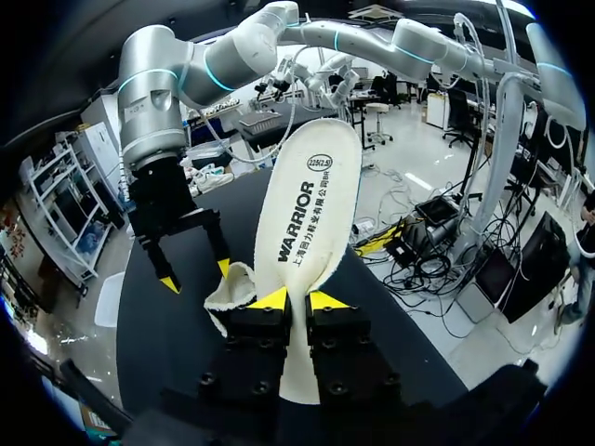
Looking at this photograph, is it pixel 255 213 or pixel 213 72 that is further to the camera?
pixel 255 213

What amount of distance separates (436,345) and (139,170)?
121.1cm

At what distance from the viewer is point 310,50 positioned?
3.007 m

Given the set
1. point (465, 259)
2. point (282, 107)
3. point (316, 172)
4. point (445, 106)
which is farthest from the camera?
point (445, 106)

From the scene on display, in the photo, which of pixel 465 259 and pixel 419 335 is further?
pixel 465 259

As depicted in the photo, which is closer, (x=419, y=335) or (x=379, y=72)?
(x=419, y=335)

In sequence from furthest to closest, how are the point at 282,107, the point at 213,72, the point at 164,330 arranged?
the point at 282,107 > the point at 164,330 > the point at 213,72

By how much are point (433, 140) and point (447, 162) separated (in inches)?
29.71

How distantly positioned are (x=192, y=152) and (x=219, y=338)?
1.626 metres

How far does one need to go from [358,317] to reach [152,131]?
26.1 centimetres

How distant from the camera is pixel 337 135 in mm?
134

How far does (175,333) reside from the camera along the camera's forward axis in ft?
1.022

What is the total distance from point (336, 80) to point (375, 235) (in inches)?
64.29

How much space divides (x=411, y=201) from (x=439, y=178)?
0.643 m

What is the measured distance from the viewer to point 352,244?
1.314m

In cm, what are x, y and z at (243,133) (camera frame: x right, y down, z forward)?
(-42.4, -64.3, 134.2)

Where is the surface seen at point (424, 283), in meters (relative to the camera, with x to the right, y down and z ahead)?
(0.697, 0.365, 0.892)

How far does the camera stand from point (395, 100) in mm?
3836

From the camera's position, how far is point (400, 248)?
3.647 ft

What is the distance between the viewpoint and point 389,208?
1.563 metres

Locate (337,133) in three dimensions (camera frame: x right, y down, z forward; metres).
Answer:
(0.028, -0.063, 0.135)

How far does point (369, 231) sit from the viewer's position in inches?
55.47

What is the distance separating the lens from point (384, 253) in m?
1.159
